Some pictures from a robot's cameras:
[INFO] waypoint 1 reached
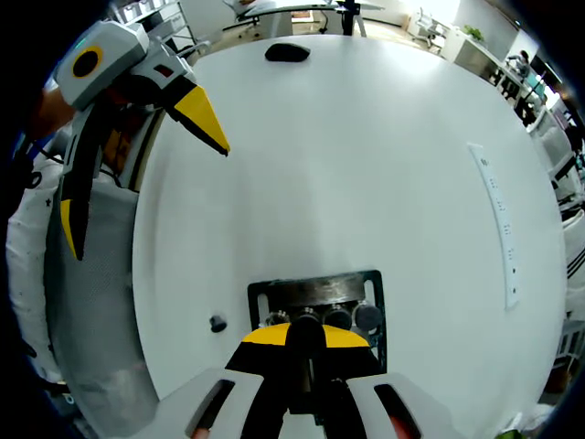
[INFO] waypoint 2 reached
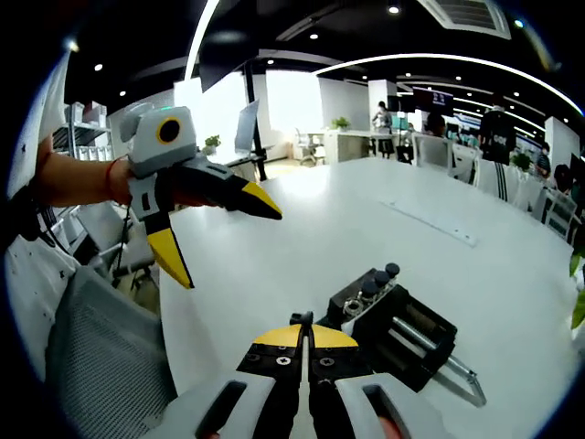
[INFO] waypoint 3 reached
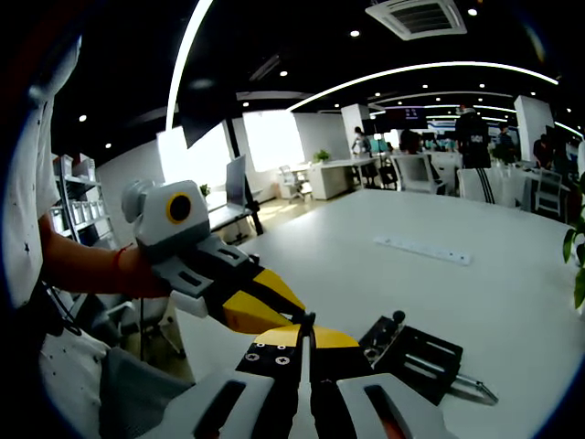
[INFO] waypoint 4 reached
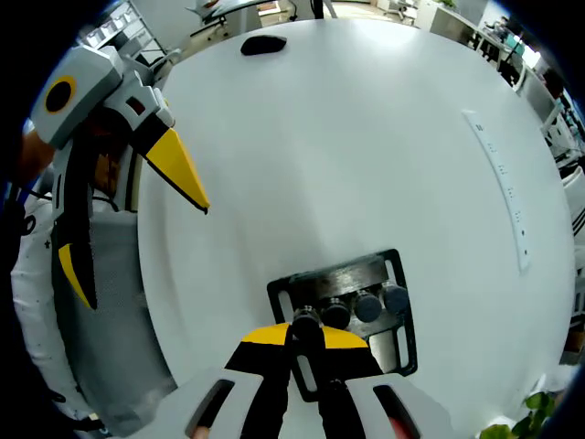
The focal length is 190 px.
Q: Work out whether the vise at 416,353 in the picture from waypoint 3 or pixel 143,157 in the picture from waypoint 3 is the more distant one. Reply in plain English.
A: Probably pixel 143,157 in the picture from waypoint 3.
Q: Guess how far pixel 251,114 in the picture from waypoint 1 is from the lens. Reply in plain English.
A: Looks like 24.5 centimeters.
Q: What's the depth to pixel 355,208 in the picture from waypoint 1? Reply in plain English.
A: Roughly 20.6 centimeters from the viewpoint.
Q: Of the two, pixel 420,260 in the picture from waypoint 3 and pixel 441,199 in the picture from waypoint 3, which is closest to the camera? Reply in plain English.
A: Looks like pixel 420,260 in the picture from waypoint 3.
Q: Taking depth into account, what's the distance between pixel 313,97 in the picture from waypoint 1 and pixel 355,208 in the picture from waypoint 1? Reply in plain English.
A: Estimated: 19.5 centimeters.
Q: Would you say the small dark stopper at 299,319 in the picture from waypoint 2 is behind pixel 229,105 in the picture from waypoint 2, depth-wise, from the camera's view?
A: no
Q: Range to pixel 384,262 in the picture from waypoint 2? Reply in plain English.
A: 31.3 centimeters from the camera.
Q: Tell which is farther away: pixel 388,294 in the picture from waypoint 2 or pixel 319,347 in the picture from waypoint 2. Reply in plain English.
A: Pixel 388,294 in the picture from waypoint 2 is farther.
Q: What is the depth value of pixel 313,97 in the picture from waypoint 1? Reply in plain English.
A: Pixel 313,97 in the picture from waypoint 1 sits about 24.9 centimeters away.
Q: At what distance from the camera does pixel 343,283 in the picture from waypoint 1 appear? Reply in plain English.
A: Roughly 14.7 centimeters from the viewpoint.
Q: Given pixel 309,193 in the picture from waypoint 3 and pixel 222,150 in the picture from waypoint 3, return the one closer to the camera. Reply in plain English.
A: Pixel 222,150 in the picture from waypoint 3.
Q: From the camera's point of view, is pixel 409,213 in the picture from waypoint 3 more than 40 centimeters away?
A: yes
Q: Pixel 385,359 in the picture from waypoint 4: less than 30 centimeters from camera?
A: yes
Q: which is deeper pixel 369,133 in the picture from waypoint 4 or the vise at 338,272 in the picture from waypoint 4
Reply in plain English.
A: Pixel 369,133 in the picture from waypoint 4, I'd say.
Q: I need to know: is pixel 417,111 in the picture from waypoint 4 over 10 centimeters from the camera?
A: yes
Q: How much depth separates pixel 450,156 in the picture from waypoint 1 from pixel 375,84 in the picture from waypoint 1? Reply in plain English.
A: 3.7 centimeters farther.
